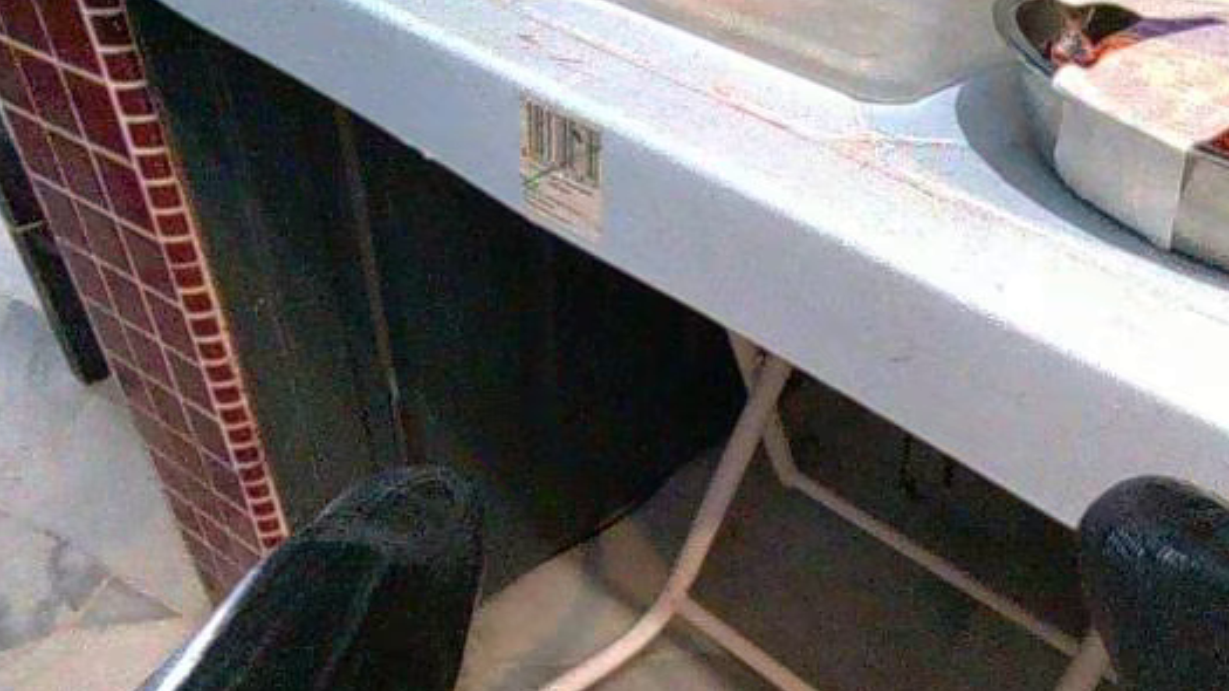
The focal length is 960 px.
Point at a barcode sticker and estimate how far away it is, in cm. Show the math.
Position in the image: (562, 146)
Endpoints: (562, 113), (562, 226)
Apparent size = 226 - 113 = 113 px
Real size ~ 3.4 cm
Depth = focal length * real size / apparent size = 960 * 3.4 / 113 = 28.9 cm
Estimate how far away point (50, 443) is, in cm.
121.0
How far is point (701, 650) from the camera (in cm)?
106.2
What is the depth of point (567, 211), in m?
0.288
